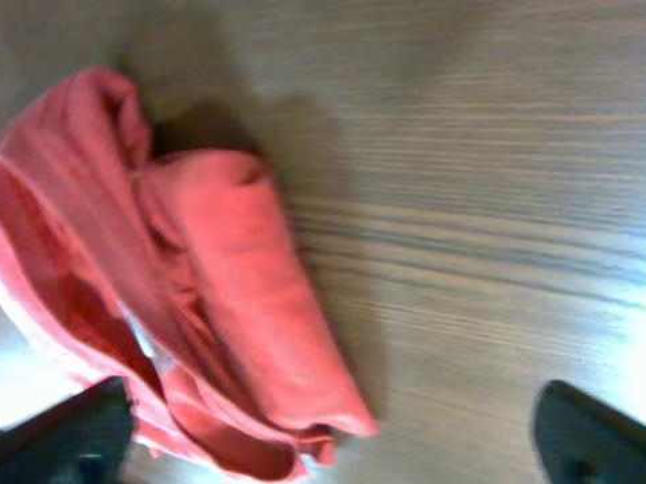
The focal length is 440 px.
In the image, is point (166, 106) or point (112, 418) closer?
point (112, 418)

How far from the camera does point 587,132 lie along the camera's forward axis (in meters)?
0.138

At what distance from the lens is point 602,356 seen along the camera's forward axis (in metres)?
0.169

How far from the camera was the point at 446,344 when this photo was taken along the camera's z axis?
0.200 meters

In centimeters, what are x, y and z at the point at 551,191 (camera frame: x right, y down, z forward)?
(8.0, -1.8, 15.1)

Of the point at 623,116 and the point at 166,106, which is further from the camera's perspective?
the point at 166,106

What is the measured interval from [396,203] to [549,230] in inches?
2.30

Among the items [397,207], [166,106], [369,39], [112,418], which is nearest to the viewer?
[112,418]

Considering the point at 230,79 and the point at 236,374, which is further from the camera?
the point at 236,374

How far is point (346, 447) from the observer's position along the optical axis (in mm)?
268

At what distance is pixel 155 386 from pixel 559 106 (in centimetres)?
23.3

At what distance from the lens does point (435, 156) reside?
16.4cm

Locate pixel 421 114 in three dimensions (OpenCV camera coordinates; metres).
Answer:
(0.036, -0.047, 0.159)

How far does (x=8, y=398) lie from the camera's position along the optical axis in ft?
1.668

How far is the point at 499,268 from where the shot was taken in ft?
0.564

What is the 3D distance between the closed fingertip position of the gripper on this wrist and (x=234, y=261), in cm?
10.1

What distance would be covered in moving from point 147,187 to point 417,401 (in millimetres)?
167

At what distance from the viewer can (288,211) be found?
206mm

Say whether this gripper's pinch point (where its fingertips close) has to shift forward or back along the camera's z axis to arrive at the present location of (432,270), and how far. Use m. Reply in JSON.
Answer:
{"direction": "forward", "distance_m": 0.091}

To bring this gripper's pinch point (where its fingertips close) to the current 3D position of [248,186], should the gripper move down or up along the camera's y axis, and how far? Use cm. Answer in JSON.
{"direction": "up", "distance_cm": 5.7}

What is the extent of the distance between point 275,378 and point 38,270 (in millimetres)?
137

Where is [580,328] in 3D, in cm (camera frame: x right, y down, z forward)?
(10.1, 3.4, 16.8)

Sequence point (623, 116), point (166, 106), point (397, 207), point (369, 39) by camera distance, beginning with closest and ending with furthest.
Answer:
1. point (623, 116)
2. point (369, 39)
3. point (397, 207)
4. point (166, 106)

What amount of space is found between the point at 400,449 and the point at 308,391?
77mm

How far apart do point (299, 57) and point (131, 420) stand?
13.7 centimetres

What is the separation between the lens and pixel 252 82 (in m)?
0.184

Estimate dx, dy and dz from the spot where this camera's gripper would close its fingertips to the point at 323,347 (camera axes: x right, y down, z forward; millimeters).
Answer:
(-2, 15, 112)
